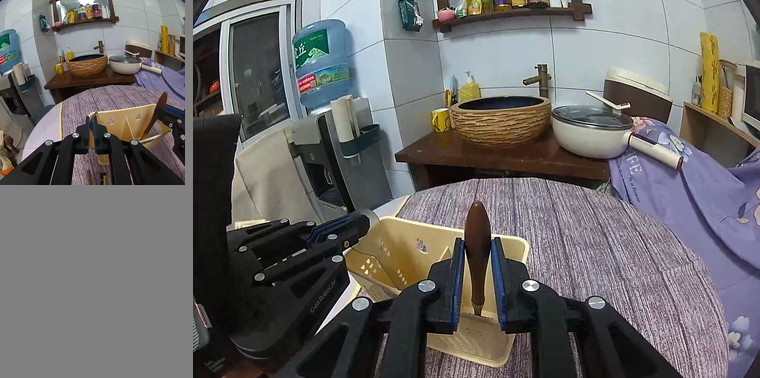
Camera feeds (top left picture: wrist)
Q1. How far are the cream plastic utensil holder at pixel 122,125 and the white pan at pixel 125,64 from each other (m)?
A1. 0.534 m

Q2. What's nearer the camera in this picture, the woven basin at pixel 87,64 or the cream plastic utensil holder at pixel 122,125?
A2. the cream plastic utensil holder

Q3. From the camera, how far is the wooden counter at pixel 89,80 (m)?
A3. 0.659 m

